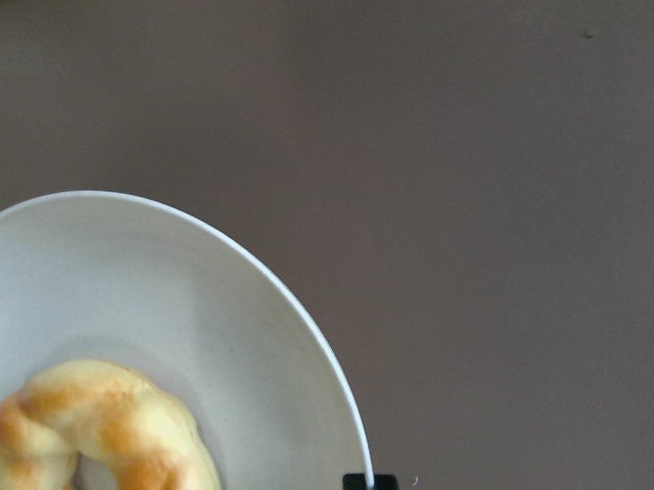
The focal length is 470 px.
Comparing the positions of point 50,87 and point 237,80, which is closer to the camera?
point 237,80

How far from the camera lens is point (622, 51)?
0.230m

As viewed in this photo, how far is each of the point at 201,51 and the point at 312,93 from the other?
3.22 inches

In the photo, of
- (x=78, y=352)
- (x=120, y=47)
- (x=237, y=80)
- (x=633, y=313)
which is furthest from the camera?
(x=120, y=47)

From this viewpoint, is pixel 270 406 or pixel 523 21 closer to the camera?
pixel 270 406

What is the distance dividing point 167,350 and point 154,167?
16.0cm

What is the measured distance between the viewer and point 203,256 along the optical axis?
18.8cm

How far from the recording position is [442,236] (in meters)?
0.257

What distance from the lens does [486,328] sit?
0.251 metres

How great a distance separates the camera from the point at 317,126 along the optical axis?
0.278m

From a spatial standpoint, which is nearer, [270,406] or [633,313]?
[270,406]

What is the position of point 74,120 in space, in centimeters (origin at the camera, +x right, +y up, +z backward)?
(-17.9, 8.7, -33.3)

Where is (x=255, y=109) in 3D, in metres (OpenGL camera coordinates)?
(-0.044, 0.082, -0.290)

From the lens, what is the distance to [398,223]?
26.4 cm

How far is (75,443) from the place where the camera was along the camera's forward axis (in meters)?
0.177

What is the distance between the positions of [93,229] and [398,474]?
0.205 m

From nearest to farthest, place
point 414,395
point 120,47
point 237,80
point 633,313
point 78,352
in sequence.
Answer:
1. point 78,352
2. point 633,313
3. point 414,395
4. point 237,80
5. point 120,47

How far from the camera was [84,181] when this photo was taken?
0.331m

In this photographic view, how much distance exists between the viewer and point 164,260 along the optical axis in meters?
0.193

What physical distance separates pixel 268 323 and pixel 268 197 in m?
0.121

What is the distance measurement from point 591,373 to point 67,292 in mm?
248

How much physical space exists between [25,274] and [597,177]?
10.52 inches

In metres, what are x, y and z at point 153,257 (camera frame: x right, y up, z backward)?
(-0.072, -0.006, -0.194)
